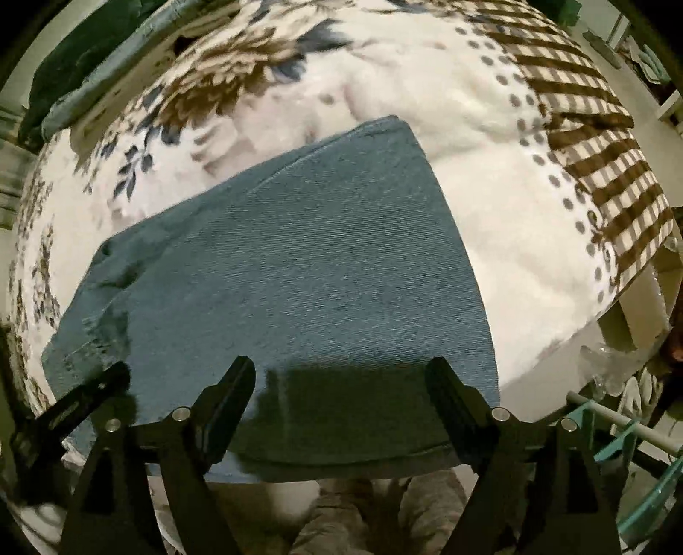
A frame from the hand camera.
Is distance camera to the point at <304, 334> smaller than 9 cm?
nope
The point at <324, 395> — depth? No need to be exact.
approximately 13 cm
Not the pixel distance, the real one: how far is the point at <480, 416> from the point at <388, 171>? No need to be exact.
approximately 12 cm
